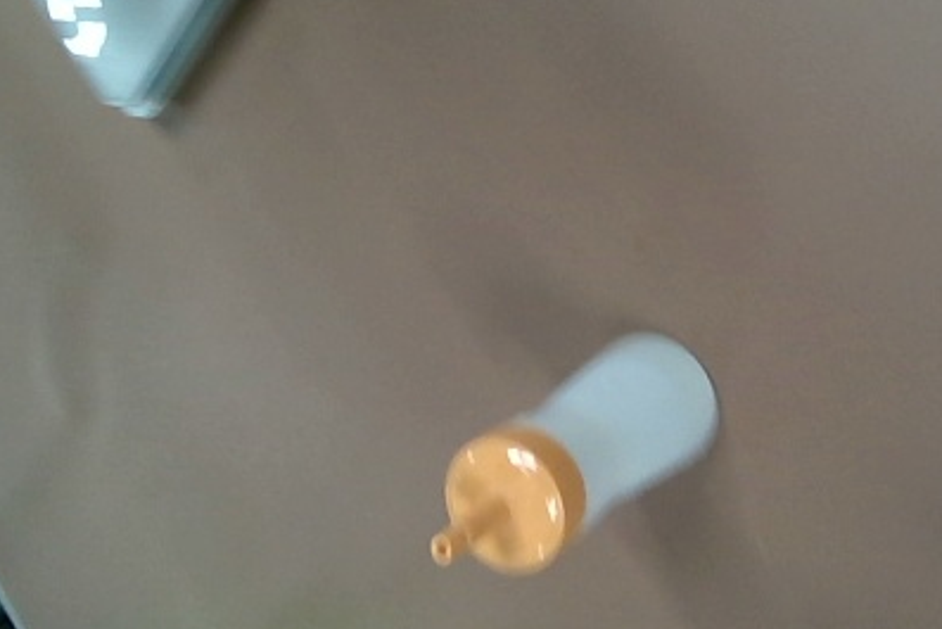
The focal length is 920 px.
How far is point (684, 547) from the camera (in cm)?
49.2
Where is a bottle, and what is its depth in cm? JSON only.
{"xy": [618, 430], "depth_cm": 39.4}
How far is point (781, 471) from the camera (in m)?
0.46
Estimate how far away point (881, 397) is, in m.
0.43
